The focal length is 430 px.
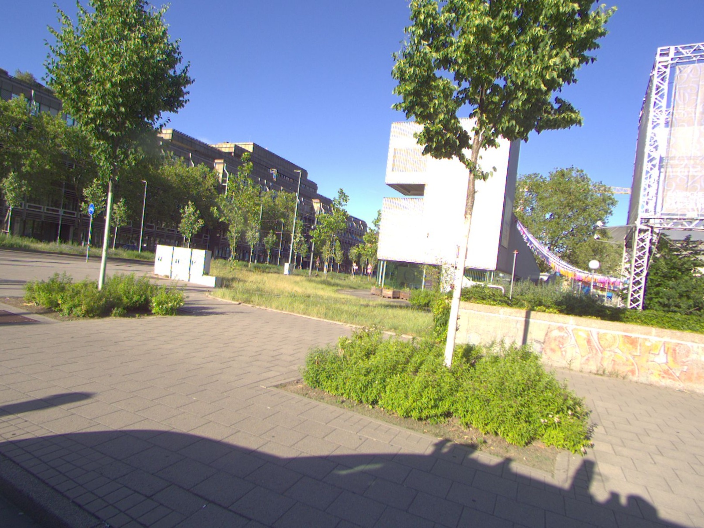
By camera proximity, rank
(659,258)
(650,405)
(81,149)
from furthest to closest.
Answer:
1. (81,149)
2. (659,258)
3. (650,405)

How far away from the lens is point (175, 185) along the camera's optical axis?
69.8 meters

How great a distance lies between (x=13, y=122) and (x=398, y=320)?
5758 centimetres

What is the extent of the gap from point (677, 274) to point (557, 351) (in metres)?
9.00

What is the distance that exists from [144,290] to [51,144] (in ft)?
187

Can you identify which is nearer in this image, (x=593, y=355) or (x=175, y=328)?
(x=175, y=328)

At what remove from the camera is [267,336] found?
24.9 ft

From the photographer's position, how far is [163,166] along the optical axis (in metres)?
9.29

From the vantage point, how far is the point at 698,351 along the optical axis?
23.7 feet

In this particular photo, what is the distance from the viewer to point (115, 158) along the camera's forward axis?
8666 mm

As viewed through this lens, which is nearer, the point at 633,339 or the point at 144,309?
the point at 633,339

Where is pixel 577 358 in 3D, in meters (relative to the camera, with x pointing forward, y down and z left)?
(7.99, 1.66, -4.09)

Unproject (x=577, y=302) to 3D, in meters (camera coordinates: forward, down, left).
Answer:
(13.11, 1.11, -6.70)

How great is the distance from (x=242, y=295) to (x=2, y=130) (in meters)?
52.8

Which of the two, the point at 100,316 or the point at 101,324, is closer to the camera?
the point at 101,324

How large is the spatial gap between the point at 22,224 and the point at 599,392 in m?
80.6

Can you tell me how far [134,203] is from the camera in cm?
6176

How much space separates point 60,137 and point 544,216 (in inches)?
2916

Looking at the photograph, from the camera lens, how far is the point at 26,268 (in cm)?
1600

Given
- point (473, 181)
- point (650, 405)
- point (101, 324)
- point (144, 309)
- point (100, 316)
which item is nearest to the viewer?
point (473, 181)

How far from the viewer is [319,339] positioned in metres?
7.97

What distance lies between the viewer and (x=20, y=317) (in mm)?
6874

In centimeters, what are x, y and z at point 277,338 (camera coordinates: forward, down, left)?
(758, 126, 131)
